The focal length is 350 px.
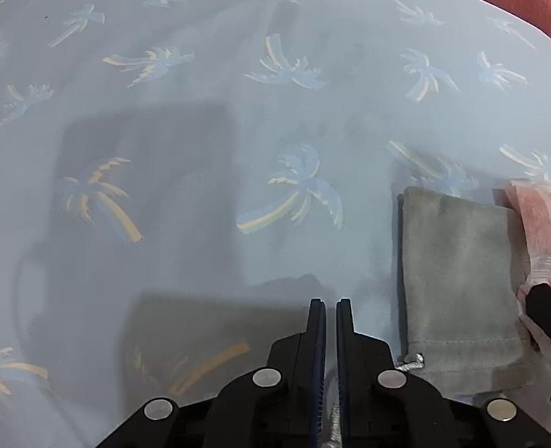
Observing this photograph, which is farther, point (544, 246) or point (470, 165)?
point (470, 165)

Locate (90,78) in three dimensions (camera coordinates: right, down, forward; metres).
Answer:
(-0.114, -0.084, 0.176)

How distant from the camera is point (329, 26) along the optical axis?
20.6 cm

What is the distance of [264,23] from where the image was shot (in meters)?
0.202

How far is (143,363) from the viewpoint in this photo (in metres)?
0.124

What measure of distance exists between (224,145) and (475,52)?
20.9 centimetres

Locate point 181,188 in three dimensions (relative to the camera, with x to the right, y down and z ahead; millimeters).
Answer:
(-42, -16, 153)

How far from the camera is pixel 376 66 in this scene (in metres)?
0.194

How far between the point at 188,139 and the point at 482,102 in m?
0.185

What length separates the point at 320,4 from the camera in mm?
215

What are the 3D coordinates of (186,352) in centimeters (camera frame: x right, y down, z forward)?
(-3.6, 4.9, 12.8)

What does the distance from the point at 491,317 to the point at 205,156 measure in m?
0.151

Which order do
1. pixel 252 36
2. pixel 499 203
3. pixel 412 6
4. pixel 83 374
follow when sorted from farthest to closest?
pixel 412 6 → pixel 252 36 → pixel 499 203 → pixel 83 374

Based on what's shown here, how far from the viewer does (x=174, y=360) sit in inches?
4.96

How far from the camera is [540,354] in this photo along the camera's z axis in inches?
5.08

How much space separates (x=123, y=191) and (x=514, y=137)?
0.757 feet

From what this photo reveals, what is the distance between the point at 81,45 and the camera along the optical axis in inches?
7.42

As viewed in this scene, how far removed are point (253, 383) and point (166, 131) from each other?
0.423 ft

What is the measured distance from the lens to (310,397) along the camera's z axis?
0.242ft

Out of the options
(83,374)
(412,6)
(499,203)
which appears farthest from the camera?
(412,6)

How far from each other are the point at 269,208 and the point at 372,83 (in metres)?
0.101

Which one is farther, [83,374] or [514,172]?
[514,172]

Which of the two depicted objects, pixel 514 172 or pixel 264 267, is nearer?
pixel 264 267
